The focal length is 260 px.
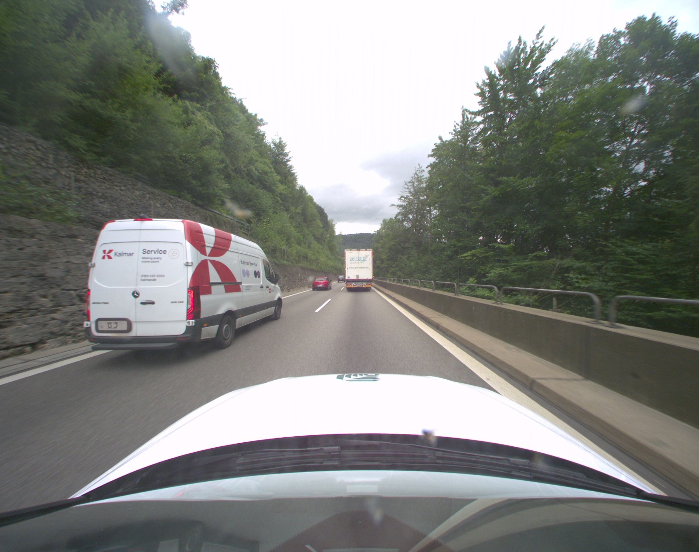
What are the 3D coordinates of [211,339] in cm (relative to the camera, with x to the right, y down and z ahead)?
(-270, 120, 493)

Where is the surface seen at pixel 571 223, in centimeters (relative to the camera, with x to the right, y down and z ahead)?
(1116, -260, 1343)

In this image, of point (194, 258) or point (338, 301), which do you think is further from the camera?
point (338, 301)

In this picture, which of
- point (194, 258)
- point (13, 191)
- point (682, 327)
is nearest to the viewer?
point (194, 258)

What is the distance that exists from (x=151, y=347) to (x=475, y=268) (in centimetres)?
2077

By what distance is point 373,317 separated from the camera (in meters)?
9.50

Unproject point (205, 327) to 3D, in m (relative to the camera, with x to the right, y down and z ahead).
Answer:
(-2.75, 0.98, 4.83)

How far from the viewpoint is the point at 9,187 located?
5354mm

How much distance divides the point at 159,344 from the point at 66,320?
1.05 m

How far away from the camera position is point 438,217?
2849 cm

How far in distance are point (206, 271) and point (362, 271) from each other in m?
18.9

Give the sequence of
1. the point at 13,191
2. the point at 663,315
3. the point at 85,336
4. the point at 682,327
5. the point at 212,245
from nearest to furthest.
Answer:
the point at 85,336 < the point at 212,245 < the point at 13,191 < the point at 663,315 < the point at 682,327

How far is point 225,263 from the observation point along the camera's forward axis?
5.70m

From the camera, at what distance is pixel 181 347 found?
409 cm

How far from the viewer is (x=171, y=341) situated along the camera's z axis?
12.6 ft

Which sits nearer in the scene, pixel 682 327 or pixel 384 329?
pixel 384 329

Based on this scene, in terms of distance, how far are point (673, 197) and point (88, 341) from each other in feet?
57.8

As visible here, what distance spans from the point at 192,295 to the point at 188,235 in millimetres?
1028

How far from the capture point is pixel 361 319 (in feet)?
29.1

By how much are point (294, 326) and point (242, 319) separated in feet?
5.84

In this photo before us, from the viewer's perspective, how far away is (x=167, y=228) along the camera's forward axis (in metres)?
4.05

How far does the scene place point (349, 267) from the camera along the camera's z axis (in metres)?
23.4

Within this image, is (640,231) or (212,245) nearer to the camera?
(212,245)
